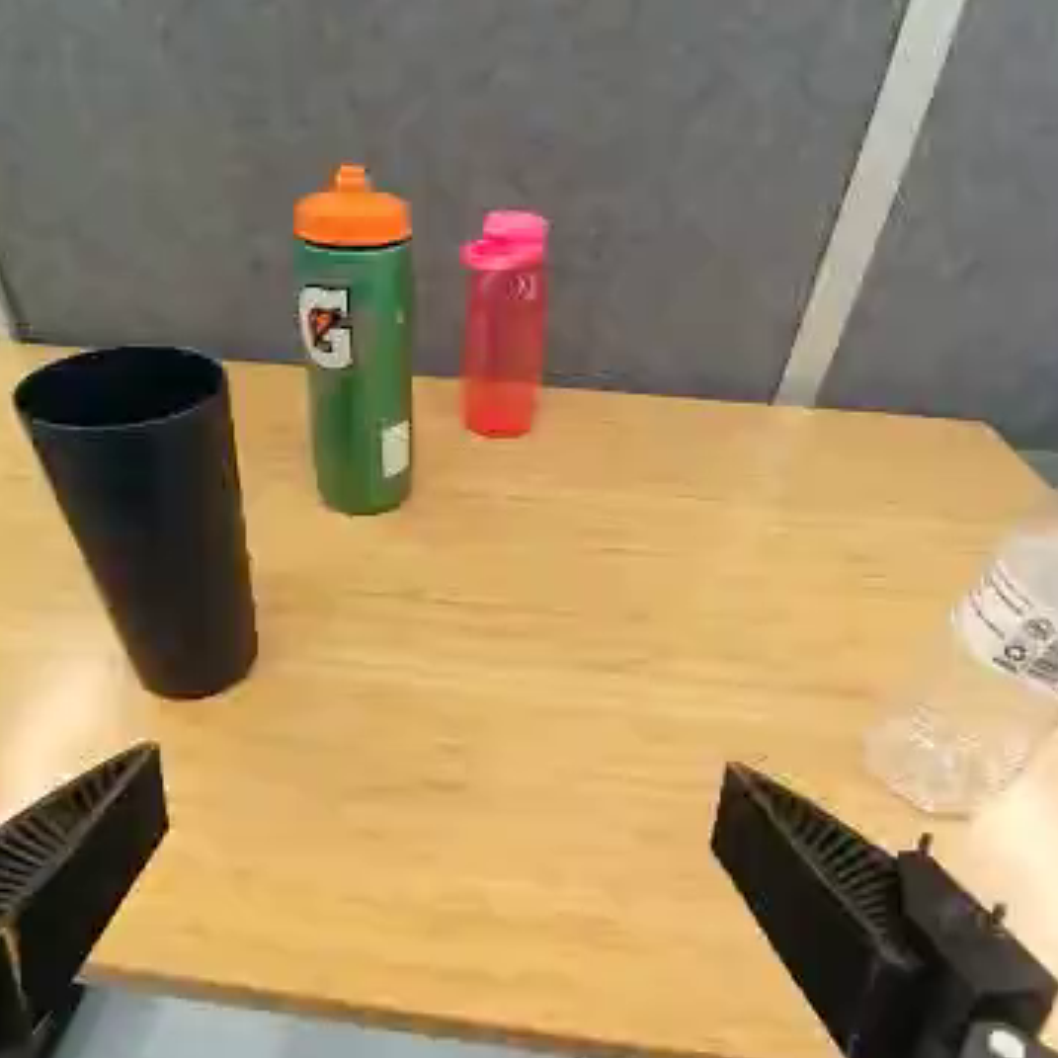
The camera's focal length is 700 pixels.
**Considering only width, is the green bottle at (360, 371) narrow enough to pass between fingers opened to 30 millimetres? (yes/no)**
no

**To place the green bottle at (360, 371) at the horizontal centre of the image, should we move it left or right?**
right

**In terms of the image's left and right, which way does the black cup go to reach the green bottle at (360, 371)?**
right

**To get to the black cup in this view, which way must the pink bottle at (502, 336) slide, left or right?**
left

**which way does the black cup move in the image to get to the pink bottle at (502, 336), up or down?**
up

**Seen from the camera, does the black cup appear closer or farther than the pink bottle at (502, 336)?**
closer

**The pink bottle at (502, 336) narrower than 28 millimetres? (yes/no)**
no

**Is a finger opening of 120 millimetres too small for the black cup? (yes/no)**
no

